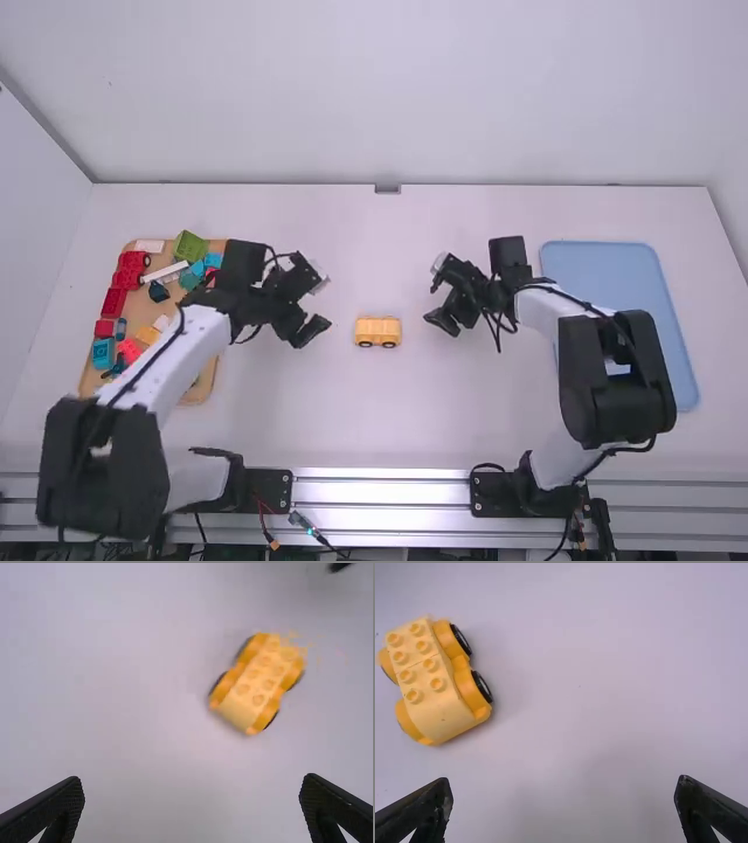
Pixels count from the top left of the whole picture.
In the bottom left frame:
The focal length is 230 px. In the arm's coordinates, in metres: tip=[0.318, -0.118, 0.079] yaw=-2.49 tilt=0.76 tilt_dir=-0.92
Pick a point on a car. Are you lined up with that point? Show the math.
Car: pixel (256, 682)
Spot straight below the gripper: (193, 781)
Offset right in the image ≈ 0.054 m
Offset up in the image ≈ 0.079 m
Image right, in the arm's axes = (cos(yaw), sin(yaw)) = (cos(-2.49), sin(-2.49)) = (-0.795, -0.606)
Image up, in the arm's axes = (-sin(yaw), cos(yaw)) = (0.606, -0.795)
Move = offset right × image right + offset up × image up = 0.054 × (-0.795, -0.606) + 0.079 × (0.606, -0.795) = (0.005, -0.096) m
Goal = tip + move = (0.318, -0.118) + (0.005, -0.096) = (0.323, -0.214) m
Distance to move = √(0.005² + (-0.096)²) = 0.096 m
Lined up (within 0.02 m)? 0.096 ≥ 0.02, so no
